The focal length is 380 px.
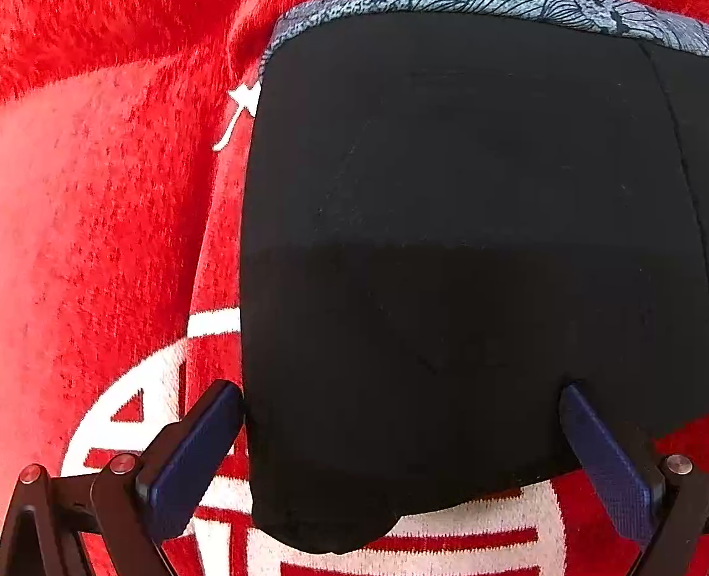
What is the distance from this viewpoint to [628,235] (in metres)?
0.128

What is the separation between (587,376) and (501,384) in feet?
0.117

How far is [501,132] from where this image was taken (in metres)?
0.144

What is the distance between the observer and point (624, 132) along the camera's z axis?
138 mm

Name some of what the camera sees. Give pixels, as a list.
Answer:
- red blanket (75, 197)
- blue patterned waistband (522, 5)
- black pants (509, 246)

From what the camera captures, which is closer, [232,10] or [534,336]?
[534,336]

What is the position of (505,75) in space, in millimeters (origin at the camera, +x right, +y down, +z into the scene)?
(68, -100, 149)

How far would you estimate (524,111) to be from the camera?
0.145m

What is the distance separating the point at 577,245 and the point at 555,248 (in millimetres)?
10

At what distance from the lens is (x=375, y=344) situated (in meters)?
0.128

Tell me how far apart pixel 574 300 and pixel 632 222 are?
4.8cm

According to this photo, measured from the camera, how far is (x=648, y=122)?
13.8 centimetres

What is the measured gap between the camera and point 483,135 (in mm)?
144

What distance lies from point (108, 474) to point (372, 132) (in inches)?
5.89

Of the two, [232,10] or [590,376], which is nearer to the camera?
[590,376]

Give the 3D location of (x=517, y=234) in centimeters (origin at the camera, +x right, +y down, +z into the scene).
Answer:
(6.0, -2.0, 13.2)

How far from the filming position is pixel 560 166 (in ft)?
0.449
